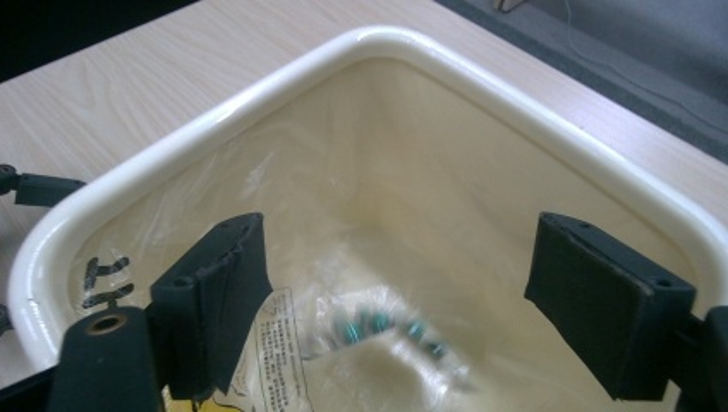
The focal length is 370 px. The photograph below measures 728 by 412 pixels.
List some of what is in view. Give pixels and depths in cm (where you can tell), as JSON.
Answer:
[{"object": "clear plastic bag", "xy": [378, 342]}, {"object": "printed label", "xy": [280, 342], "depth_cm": 22.3}]

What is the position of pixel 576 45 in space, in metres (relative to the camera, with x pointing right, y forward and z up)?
(0.810, 1.411, 0.610)

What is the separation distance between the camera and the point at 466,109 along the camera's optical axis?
0.150 m

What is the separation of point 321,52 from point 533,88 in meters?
0.288

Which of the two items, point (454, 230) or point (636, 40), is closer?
point (454, 230)

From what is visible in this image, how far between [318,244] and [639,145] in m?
0.299

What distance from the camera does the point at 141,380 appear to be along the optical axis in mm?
50

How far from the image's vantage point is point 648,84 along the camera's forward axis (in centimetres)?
131.4

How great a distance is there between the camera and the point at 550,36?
4.704 ft

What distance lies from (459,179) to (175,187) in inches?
4.82

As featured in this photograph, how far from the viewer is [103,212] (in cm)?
11.0

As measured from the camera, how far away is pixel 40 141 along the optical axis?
0.304 metres

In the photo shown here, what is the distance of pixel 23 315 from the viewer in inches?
3.52

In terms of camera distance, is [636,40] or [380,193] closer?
[380,193]

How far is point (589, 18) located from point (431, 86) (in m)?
1.764

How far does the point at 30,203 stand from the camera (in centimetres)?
24.7

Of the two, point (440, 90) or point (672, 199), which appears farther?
point (440, 90)

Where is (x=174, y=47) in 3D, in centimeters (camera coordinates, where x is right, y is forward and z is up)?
(-18.8, 36.9, 15.8)
